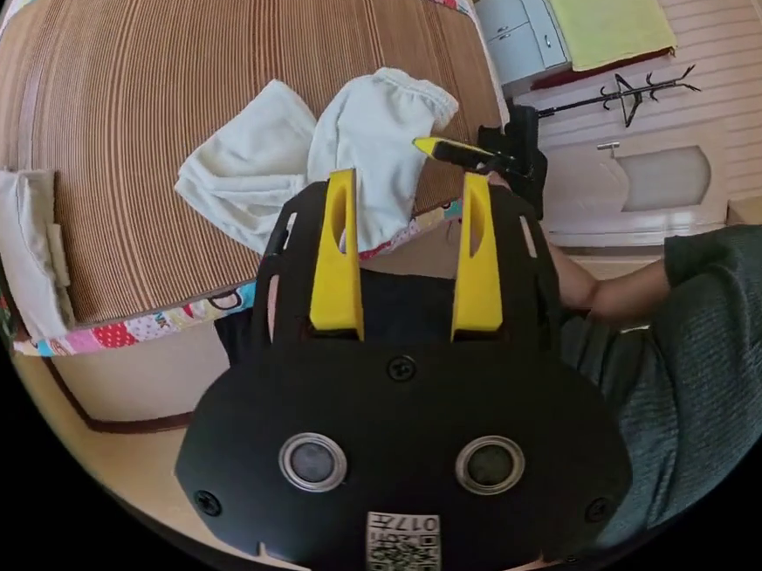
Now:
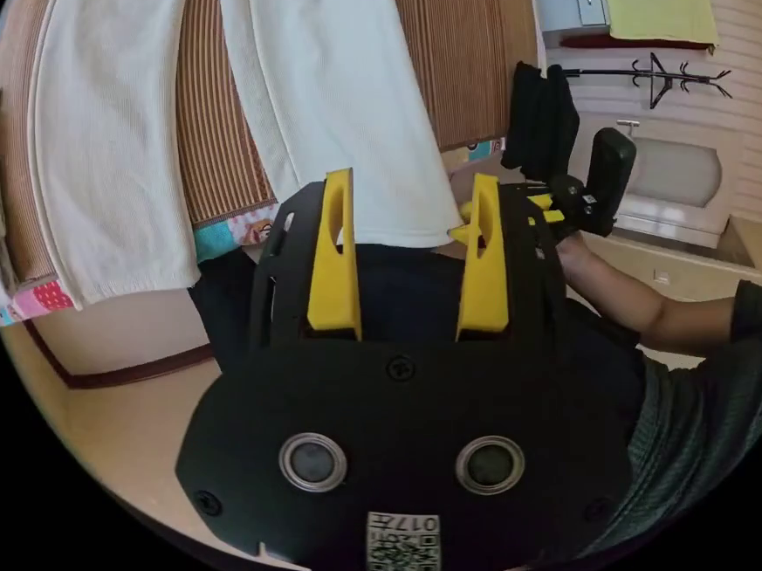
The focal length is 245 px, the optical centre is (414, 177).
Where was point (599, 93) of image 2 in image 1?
[575, 125]
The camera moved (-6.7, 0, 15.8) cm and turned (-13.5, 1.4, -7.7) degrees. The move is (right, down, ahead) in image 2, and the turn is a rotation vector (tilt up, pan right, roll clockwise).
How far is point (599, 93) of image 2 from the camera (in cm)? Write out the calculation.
Same point in image 1: (575, 125)
Lens distortion: too large to triangulate
Depth ≈ 170.3 cm
